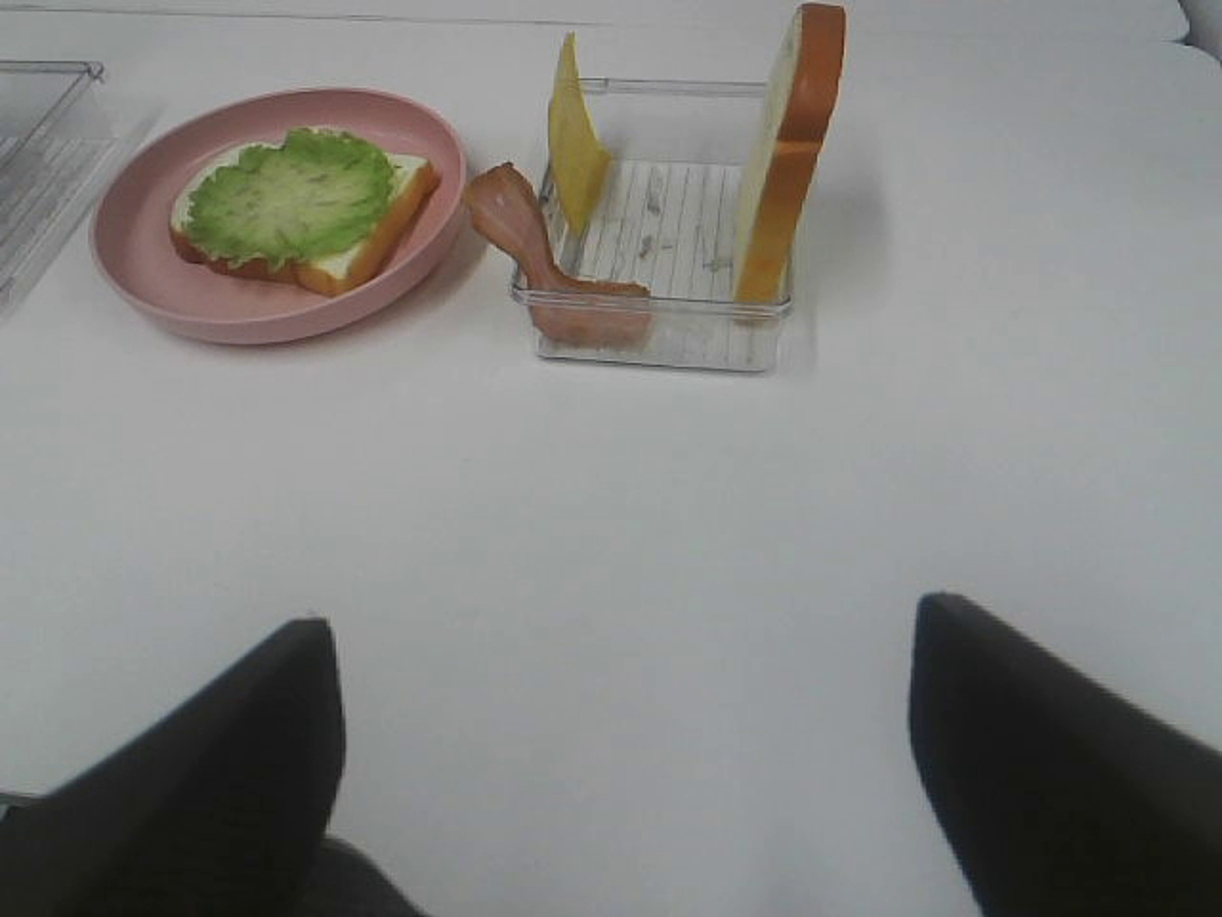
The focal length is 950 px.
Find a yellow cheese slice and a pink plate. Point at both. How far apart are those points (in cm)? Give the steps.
Yellow cheese slice: at (579, 157), depth ≈ 53.8 cm
Pink plate: at (184, 297), depth ≈ 51.2 cm
Difference in the image plane ≈ 22.5 cm
Depth difference = 53.8 - 51.2 = 2.6 cm
Total distance = sqrt(difference in the image plane^2 + depth difference^2) = sqrt(22.5^2 + 2.6^2) = 22.6 cm
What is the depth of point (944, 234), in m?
0.529
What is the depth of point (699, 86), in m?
0.554
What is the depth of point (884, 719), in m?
0.355
